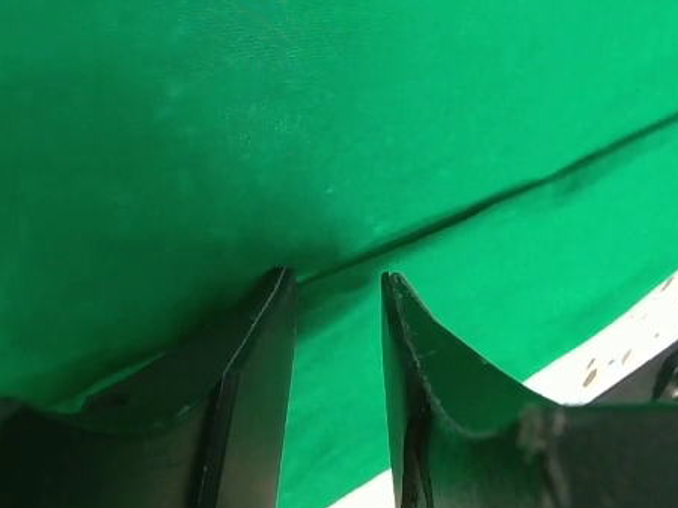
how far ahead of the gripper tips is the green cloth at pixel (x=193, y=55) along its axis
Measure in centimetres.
0.7 centimetres

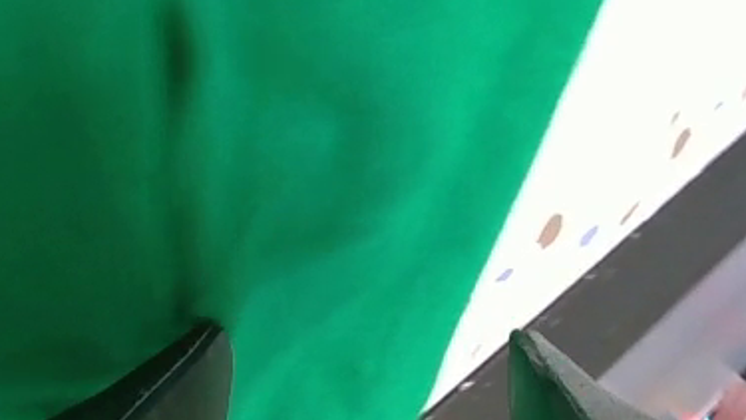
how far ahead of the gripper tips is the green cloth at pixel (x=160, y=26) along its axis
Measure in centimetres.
1.2 centimetres

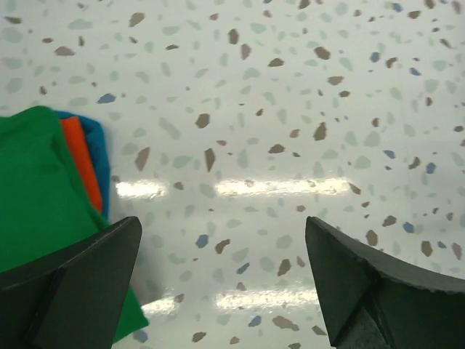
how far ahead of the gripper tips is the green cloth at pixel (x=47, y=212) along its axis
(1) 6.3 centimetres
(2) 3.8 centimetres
1

